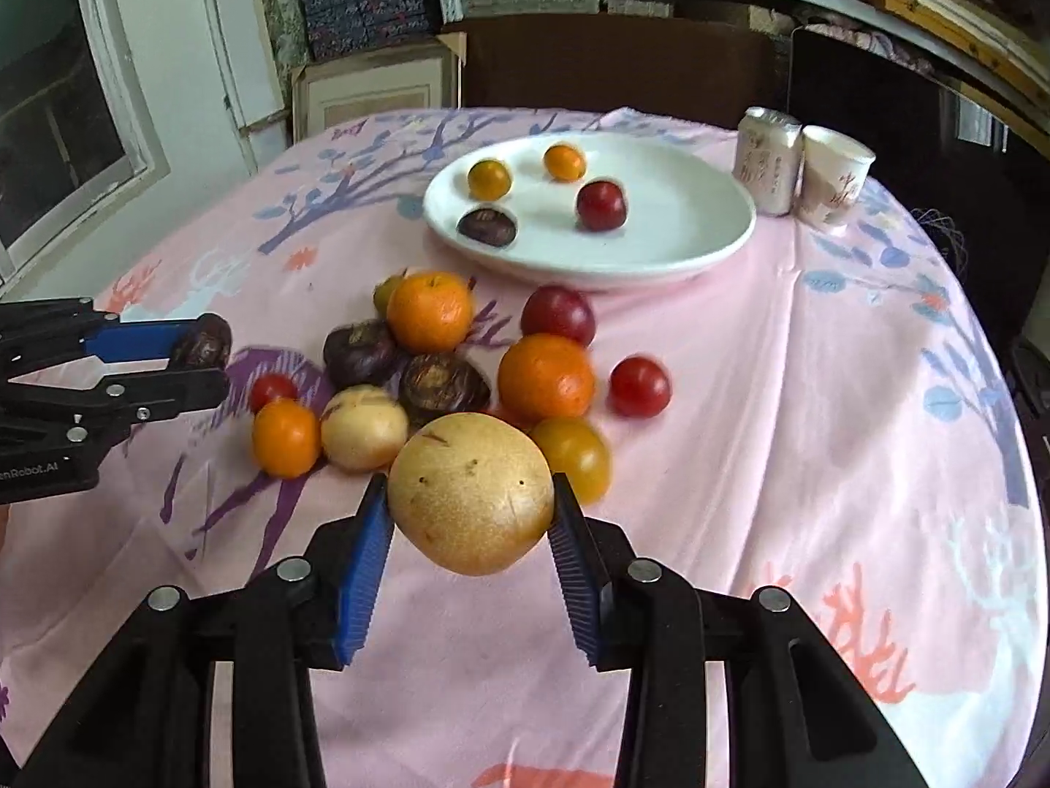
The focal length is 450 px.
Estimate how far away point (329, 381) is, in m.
0.249
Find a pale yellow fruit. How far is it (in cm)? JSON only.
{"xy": [470, 493], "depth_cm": 9.7}
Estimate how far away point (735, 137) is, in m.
0.454
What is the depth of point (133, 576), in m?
0.168
